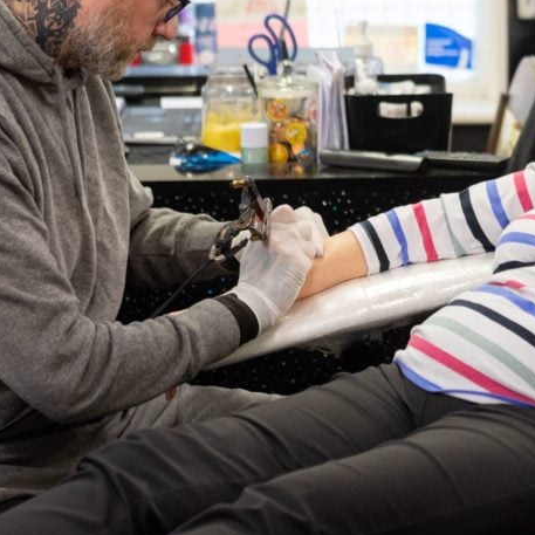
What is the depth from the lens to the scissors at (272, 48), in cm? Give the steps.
Opposite edges: (285, 17), (250, 59)
Real span across the view ≈ 12.2 cm
Span in pixels = √((285 - 250)² + (59 - 17)²) = 55 px
Focal length ≈ 1330 px
Depth = focal length × real span / span in pixels = 1330 × 12.2 / 55 = 295.0 cm
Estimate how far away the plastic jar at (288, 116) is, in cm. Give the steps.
Opposite edges: (284, 74), (292, 169)
Real span across the view ≈ 18.8 cm
Span in pixels = √((292 - 284)² + (169 - 74)²) = 95 px
Depth = focal length × real span / span in pixels = 1330 × 18.8 / 95 = 263.2 cm
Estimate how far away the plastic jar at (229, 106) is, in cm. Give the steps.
Opposite edges: (239, 67), (234, 156)
Real span across the view ≈ 18.6 cm
Span in pixels = √((239 - 234)² + (156 - 67)²) = 89 px
Depth = focal length × real span / span in pixels = 1330 × 18.6 / 89 = 278.0 cm
